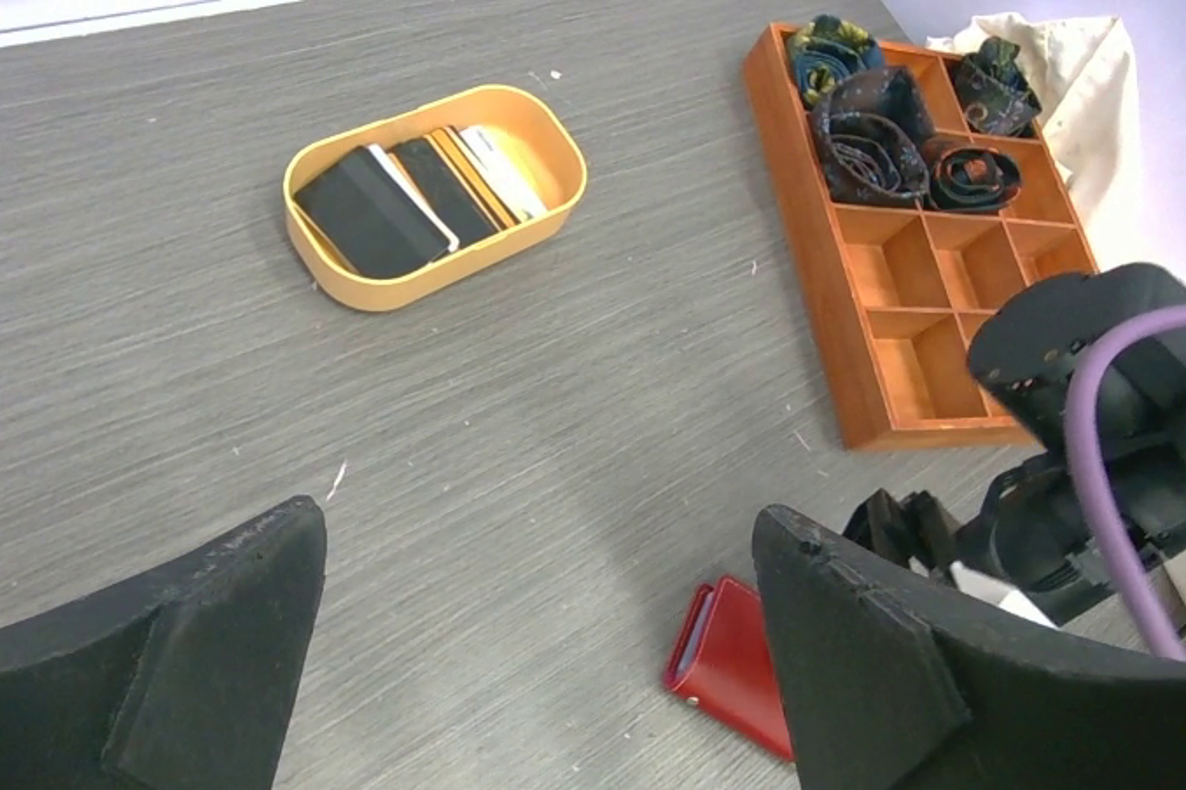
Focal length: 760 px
(1) Does the tray at x=495, y=105 measure wider than 8 centimetres across? (Y/N)
Solution: Y.
(2) Between the tray at x=495, y=105 and the red card holder, which is further from where the shot was taken?
Solution: The tray.
